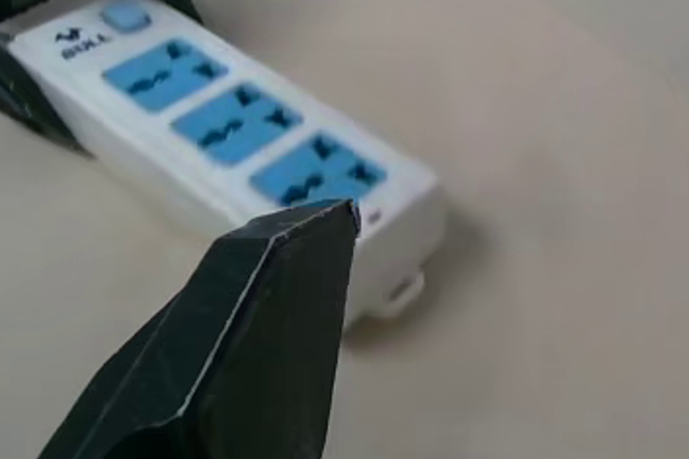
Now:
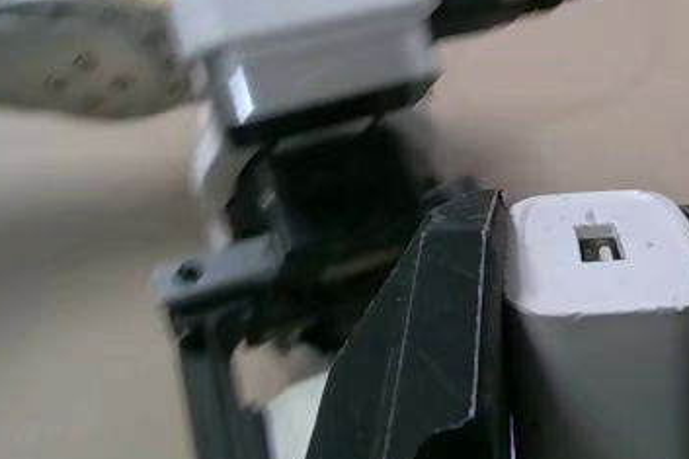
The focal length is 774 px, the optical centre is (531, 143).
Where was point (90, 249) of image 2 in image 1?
out of view
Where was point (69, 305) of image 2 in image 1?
out of view
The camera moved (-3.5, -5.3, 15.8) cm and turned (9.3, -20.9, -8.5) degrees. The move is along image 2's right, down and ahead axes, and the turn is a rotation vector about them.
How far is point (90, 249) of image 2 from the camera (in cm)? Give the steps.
In image 1: out of view, so can't triangulate
Depth ≈ 25.7 cm
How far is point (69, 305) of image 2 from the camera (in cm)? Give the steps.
In image 1: out of view, so can't triangulate
Depth ≈ 23.7 cm
